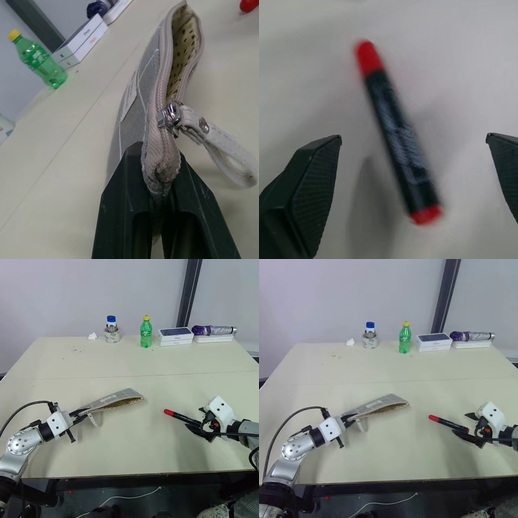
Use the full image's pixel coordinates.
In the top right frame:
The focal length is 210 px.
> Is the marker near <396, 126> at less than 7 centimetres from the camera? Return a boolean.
False
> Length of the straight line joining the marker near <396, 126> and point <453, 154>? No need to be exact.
4 centimetres
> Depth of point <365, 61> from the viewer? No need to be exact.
14 centimetres
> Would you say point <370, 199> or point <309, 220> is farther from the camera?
Point <370, 199>
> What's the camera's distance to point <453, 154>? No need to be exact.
12 centimetres
